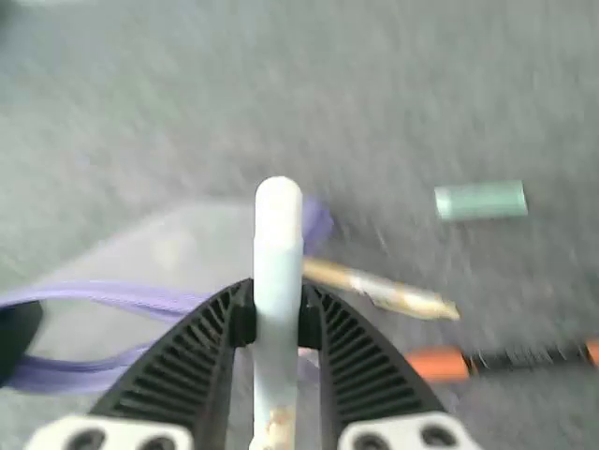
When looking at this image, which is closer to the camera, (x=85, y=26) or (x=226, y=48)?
(x=226, y=48)

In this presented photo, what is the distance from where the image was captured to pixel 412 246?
0.329 meters

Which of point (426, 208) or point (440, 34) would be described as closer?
point (426, 208)

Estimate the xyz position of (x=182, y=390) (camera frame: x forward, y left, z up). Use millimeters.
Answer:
(83, 25, -32)

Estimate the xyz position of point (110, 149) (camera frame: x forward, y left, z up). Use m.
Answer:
(0.441, 0.205, 0.079)

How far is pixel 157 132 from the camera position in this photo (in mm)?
434

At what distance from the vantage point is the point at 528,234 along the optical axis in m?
0.310

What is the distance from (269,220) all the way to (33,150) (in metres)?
0.468

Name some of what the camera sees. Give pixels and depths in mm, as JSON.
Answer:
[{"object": "green eraser", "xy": [479, 199], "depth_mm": 329}, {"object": "white pen", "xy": [278, 254], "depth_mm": 115}, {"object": "orange pen", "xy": [496, 358], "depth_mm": 286}, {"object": "gold pencil", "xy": [374, 286], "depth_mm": 312}]

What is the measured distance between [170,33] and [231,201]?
0.233 m

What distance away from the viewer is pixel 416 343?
30.1 cm

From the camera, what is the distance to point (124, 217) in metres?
0.406

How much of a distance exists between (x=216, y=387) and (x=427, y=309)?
242mm

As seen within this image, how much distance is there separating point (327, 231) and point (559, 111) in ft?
0.682

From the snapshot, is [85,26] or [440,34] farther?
[85,26]

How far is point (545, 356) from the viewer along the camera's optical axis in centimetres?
27.9

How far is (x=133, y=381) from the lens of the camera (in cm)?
8.5

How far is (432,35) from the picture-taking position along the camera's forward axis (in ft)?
1.287
